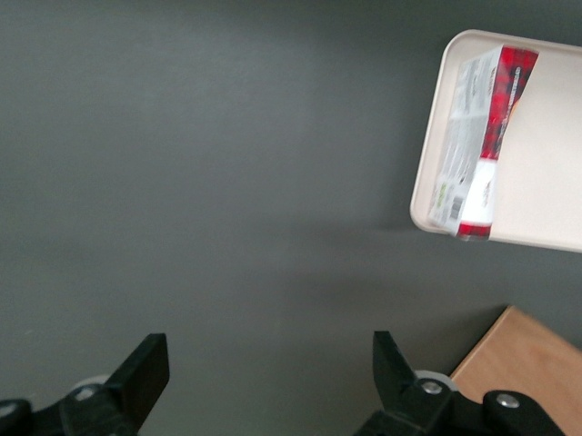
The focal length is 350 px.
Does this frame include the tray?

yes

Could you work out the distance between the spot at column 535, row 223 and the red cookie box near column 480, row 141? Roughly is fine. Reply in plain English.

Somewhere around 20 centimetres.

